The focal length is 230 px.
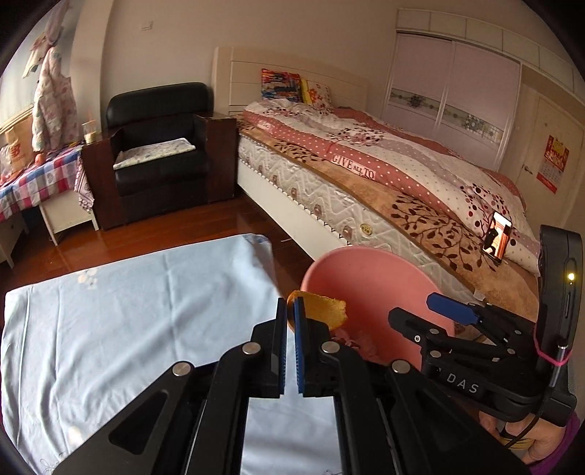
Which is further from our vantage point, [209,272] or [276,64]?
[276,64]

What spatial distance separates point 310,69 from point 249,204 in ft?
4.844

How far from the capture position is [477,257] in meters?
0.417

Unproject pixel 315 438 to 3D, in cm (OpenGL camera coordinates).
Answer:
(2.4, -18.5, -16.1)

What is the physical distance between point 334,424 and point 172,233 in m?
1.194

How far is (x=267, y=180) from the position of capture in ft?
3.559

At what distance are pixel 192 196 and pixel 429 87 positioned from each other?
114.54 inches

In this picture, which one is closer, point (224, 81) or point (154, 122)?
point (154, 122)

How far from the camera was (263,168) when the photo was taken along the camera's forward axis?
1.079 m

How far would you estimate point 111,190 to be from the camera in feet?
2.972

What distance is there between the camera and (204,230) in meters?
1.166

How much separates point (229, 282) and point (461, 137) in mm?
2870

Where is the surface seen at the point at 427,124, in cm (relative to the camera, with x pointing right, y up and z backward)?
(169.3, 153.9, -210.5)

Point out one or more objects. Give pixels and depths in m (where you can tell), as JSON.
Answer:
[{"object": "phone", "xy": [497, 238]}, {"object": "bin", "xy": [365, 277], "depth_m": 0.377}, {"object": "bed", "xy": [365, 164], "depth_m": 0.655}, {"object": "checked-cloth side table", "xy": [37, 179]}, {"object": "light blue cloth", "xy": [128, 311], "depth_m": 0.235}, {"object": "black armchair", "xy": [159, 171], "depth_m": 1.014}]

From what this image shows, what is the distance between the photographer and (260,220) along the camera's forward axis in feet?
4.306

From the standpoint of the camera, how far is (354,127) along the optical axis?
906 mm

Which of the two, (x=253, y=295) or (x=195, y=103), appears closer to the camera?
(x=253, y=295)

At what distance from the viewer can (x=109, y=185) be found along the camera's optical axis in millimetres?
884
